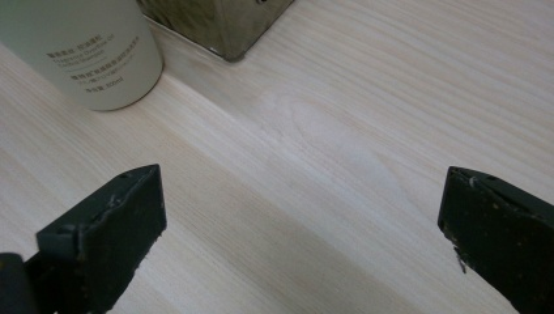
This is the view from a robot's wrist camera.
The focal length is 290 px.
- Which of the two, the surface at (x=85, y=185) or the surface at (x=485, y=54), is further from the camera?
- The surface at (x=485, y=54)
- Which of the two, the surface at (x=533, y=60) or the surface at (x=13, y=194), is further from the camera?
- The surface at (x=533, y=60)
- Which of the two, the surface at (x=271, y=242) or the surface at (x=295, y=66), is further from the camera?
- The surface at (x=295, y=66)
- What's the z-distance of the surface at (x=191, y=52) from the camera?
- 23.3 centimeters
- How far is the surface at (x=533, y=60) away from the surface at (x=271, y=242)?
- 24.8 centimeters
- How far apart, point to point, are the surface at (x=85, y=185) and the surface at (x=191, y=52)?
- 12.7 centimeters
